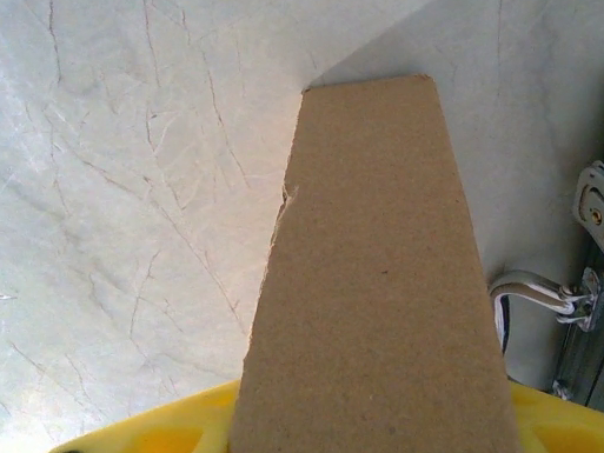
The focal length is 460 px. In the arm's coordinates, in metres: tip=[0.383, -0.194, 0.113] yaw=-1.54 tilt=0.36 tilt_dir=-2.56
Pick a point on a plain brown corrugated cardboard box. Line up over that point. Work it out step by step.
Plain brown corrugated cardboard box: pixel (370, 272)
Spot straight below the gripper: (312, 148)
Error right in the picture ~ 0.003 m
Error up in the picture ~ 0.026 m (measured parallel to the ground, though from here the point appears below the landing spot)
Picture right, in the arm's axes = (cos(yaw), sin(yaw)) = (cos(-1.54), sin(-1.54)) = (0.031, -1.000)
Picture up, in the arm's axes = (-sin(yaw), cos(yaw)) = (1.000, 0.031)
Move = error right * picture right + error up * picture up = 0.003 * (0.031, -1.000) + 0.026 * (1.000, 0.031) = (0.026, -0.002) m
Goal = tip + move = (0.383, -0.194) + (0.026, -0.002) = (0.409, -0.196) m
Length of the move = sqrt(0.026**2 + (-0.002)**2) = 0.026 m
Already lined up (within 0.02 m)? 0.026 >= 0.02, so no
